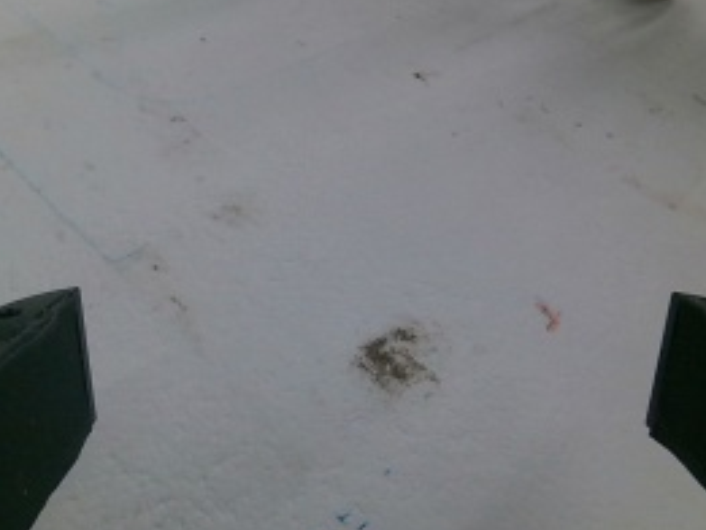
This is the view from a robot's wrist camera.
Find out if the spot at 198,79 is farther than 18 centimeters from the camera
Yes
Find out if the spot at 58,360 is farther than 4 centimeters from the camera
Yes
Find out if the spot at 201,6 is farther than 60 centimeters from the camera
No
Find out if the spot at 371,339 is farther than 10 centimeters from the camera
Yes
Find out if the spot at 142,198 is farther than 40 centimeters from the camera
No
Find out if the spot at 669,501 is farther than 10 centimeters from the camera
Yes
